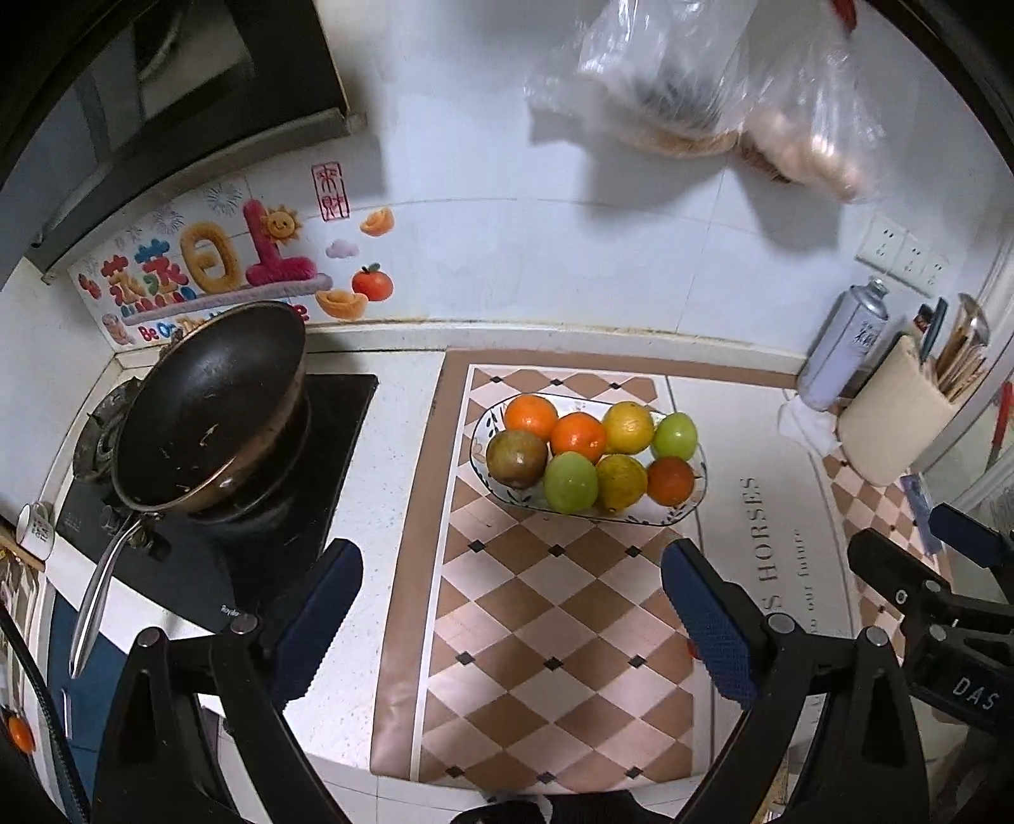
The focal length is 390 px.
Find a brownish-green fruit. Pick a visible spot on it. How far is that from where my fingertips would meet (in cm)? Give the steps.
Where the fingertips would meet: at (509, 531), depth ≈ 13.1 cm
Brownish-green fruit: at (515, 453), depth ≈ 39.2 cm
Forward = object depth - fingertip depth = 39.2 - 13.1 = 26.1 cm
Right of the fingertips ≈ 0.6 cm
Down from the fingertips ≈ -1.1 cm
Straight-line distance = √(forward² + right² + down²) = √(26.1² + 0.6² + (-1.1)²) = 26.1 cm
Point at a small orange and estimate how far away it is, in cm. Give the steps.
Position in the image: (530, 413)
Opposite edges: (507, 407), (556, 423)
Span in pixels = √((556 - 507)² + (423 - 407)²) = 52 px
Real span ≈ 5.8 cm
Depth = focal length · real span / span in pixels = 390 · 5.8 / 52 = 43.5 cm
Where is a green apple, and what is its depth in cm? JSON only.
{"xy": [673, 438], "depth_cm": 41.0}
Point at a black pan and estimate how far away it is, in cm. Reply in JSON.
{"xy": [209, 413], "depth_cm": 42.5}
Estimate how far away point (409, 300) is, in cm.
52.7
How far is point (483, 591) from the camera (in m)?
0.369
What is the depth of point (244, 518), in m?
0.398
